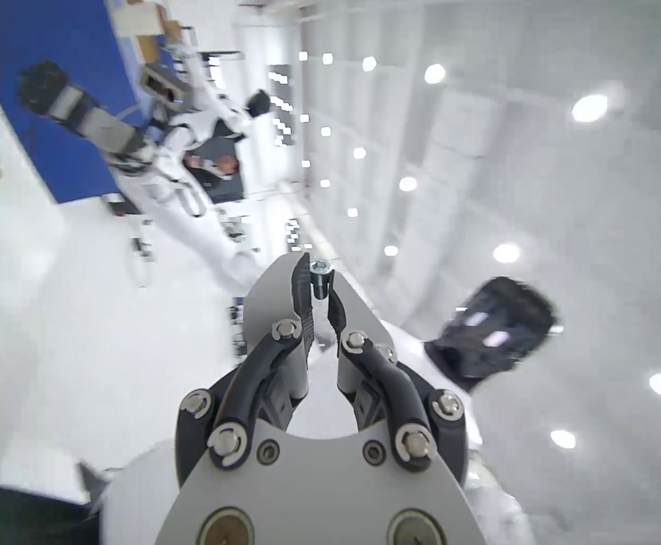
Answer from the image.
Judging by depth only, is pixel (344,32) nearer to the viewer than the bolt at (320,280)? Answer in JSON.
Answer:
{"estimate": false}
Judging by depth only, is pixel (322,192) nearer to the viewer than pixel (575,127)? Answer in JSON.
Answer:
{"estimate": false}
Judging by depth only, is pixel (371,212) nearer to the viewer than pixel (577,85)? Answer in JSON.
Answer:
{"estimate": false}
Judging by depth only, is pixel (562,80) nearer to the viewer than pixel (476,146)? Answer in JSON.
Answer:
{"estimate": true}
